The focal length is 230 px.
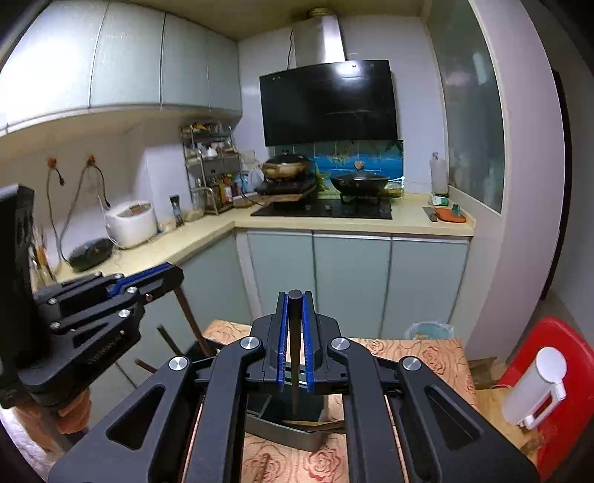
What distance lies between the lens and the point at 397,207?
45.81 inches

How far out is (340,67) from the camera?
1.052 m

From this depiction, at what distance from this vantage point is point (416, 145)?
1194 mm

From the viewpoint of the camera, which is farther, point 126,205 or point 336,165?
point 336,165

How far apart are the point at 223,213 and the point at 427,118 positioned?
1.443 meters

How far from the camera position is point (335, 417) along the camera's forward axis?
31.2cm

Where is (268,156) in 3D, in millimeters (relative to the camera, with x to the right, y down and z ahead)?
(-195, -631, 1578)

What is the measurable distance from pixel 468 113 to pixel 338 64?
0.806 m

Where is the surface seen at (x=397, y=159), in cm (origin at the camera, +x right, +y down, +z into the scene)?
(64.9, -53.5, 127.7)

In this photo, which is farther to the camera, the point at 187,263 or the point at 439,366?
the point at 187,263

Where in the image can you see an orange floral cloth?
(427, 357)

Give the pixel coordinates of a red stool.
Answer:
[572, 417]

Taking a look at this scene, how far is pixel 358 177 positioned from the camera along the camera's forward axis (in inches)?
41.52

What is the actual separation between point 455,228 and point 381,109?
0.792 metres

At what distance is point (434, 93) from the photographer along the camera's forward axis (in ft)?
3.295

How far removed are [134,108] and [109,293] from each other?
3.506 feet

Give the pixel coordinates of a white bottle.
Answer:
(535, 390)

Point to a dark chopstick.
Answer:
[295,357]

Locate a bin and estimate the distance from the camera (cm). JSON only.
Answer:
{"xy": [429, 331], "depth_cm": 97.3}

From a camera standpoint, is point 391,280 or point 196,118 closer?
point 391,280

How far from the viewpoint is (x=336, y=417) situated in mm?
312

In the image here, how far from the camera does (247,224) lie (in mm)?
1171
